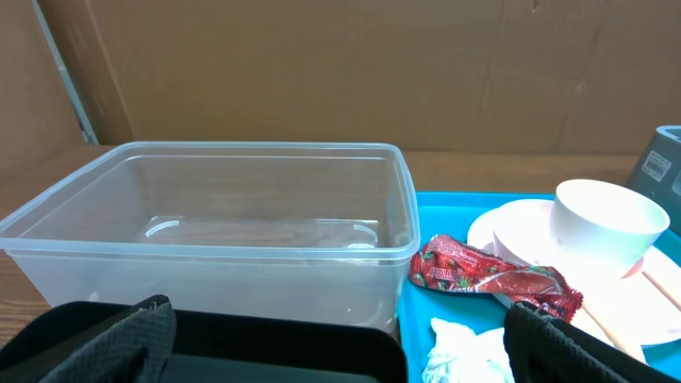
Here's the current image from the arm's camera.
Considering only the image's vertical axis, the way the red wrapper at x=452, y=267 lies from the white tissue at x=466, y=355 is up.
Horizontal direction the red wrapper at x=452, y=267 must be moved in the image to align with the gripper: left.
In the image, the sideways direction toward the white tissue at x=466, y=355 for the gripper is right.
